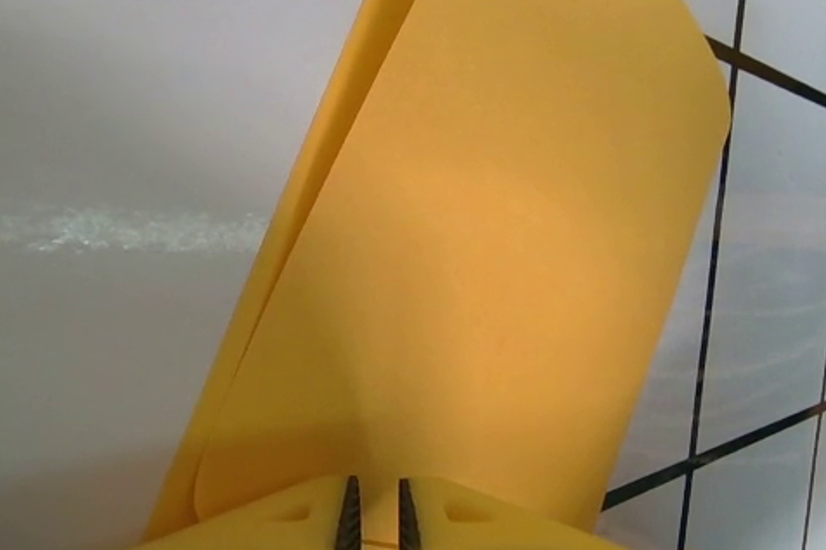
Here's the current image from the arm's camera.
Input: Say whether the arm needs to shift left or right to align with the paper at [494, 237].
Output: right
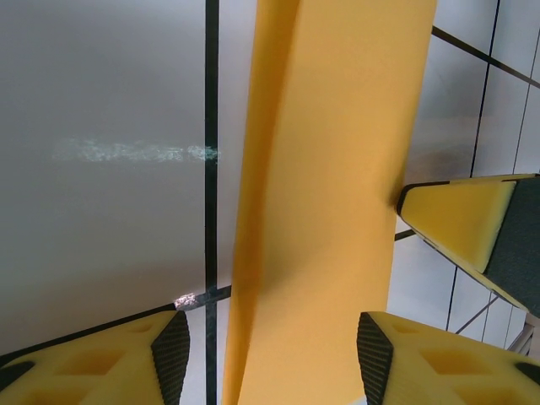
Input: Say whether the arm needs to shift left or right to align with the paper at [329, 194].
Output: right
